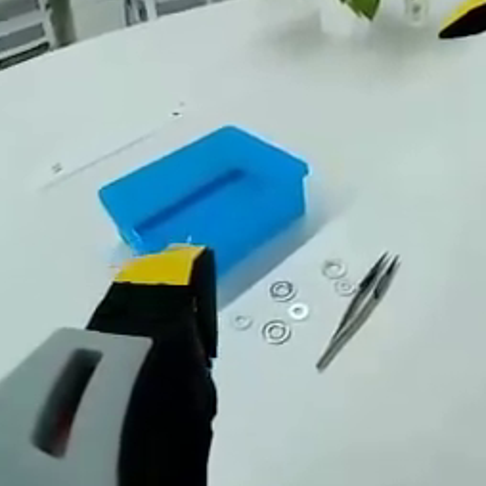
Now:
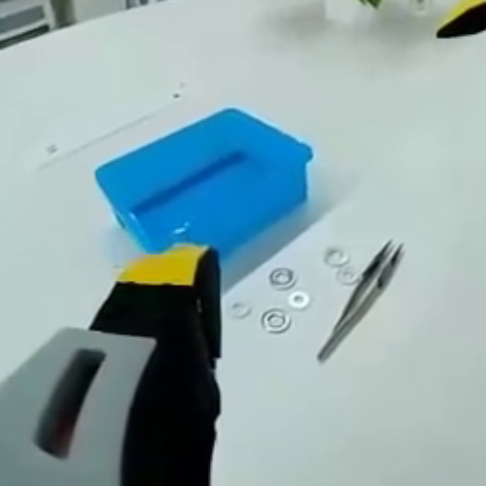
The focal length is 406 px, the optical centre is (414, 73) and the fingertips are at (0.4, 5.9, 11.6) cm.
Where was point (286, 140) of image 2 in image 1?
[282, 156]
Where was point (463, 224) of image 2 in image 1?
[459, 233]
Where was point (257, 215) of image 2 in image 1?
[256, 230]
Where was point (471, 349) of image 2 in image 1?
[466, 355]
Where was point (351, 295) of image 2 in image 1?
[348, 306]
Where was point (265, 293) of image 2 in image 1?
[265, 305]
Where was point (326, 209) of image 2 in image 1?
[323, 222]
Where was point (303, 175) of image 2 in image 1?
[300, 190]
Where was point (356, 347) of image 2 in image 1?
[353, 355]
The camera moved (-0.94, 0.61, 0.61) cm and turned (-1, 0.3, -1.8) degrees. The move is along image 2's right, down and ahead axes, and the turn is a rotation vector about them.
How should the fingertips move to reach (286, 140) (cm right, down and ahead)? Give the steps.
Match in image 1: (282, 156)
Lens distortion: small
Corrected for the turn = (282, 156) rotated by (1, -0.3, 1.8) degrees = (278, 145)
Parallax in x = 278 - 286 = -8 px, too small to triangulate
Depth by eye ≈ 34.6 cm
Right of the camera ≈ -11.4 cm
Down from the camera ≈ 6.0 cm
Offset = (right, down, depth) - fingertips = (-11.4, 6.0, 34.6) - (0.4, 5.9, 11.6) = (-11.8, 0.1, 23.0) cm
Between the fingers? no
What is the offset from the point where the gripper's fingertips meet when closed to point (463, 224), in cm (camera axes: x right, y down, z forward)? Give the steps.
Match in image 1: (459, 233)
Lens distortion: too large to triangulate
Depth by eye ≈ 33.6 cm
Right of the camera ≈ 4.4 cm
Down from the camera ≈ 13.2 cm
Offset = (right, down, depth) - fingertips = (4.4, 13.2, 33.6) - (0.4, 5.9, 11.6) = (4.0, 7.3, 22.0) cm
Between the fingers? no
